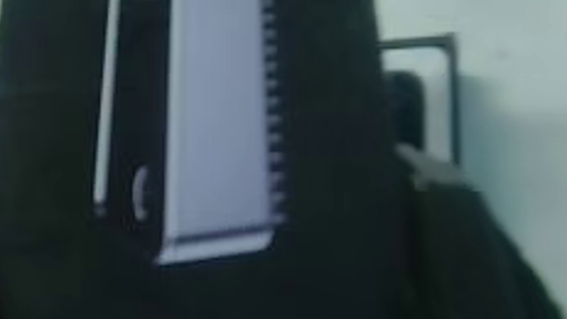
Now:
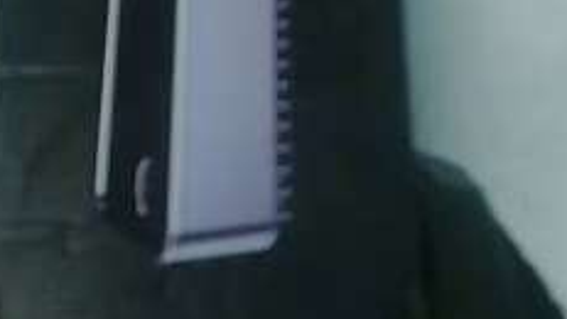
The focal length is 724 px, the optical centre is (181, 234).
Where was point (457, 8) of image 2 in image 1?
[527, 199]
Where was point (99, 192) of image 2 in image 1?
moved
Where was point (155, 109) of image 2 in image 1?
moved
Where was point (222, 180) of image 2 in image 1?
moved
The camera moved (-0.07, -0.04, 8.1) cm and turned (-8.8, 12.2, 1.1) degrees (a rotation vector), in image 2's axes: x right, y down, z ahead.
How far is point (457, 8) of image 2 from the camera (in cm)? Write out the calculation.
Match in image 1: (527, 199)
Lens distortion: small
Without the rotation = (527, 199) rotated by (8.8, -12.2, -1.1) degrees = (355, 87)
Shift in x = 355 − 457 = -102 px
Pixels from centre = 355 − 181 = 174 px
Depth = (focal length × move right − pixels from centre × move ahead) / shift = (724 × (-0.07) − 174 × 8.1) / (-102) = (-50.68 − 1409.4) / (-102) = -1460.08 / (-102) = 14.3 cm
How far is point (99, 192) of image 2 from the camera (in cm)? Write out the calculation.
Match in image 1: it moved, so can't triangulate
Estimated depth ≈ 9.3 cm
